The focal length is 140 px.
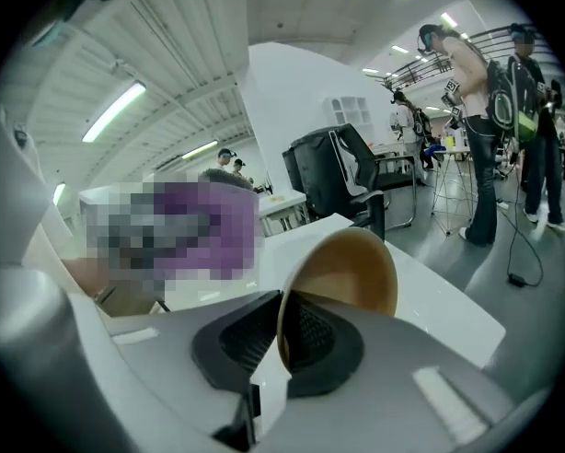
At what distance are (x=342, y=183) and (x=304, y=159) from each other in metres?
0.51

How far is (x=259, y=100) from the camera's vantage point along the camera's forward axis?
58.08 inches

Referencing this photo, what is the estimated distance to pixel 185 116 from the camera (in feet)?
6.92

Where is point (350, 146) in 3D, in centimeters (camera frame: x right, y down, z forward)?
(67.7, -79.4, 119.8)

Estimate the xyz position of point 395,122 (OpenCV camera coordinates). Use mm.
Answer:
(2747, -2505, 2343)

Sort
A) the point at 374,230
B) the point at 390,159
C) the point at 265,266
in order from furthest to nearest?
1. the point at 390,159
2. the point at 265,266
3. the point at 374,230

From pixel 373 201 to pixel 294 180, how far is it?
1.70m

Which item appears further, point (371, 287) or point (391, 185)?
point (391, 185)

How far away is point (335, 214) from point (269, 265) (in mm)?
409

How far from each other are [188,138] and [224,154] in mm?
2411

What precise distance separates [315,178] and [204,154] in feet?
13.37

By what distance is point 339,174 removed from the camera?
1406mm

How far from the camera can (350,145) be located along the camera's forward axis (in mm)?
1152

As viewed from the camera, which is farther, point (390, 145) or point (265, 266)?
point (390, 145)

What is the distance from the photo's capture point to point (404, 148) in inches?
92.90

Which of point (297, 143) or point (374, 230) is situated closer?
point (374, 230)

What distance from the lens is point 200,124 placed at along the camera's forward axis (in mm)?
2542

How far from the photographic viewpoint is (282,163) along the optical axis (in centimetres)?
178.0

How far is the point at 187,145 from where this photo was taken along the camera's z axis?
307.9 centimetres

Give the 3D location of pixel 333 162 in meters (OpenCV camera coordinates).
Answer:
(0.547, -0.684, 1.362)

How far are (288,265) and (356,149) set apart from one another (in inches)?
48.18

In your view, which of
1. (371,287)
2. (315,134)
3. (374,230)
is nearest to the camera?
(371,287)

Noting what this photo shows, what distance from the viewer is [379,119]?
7.410ft
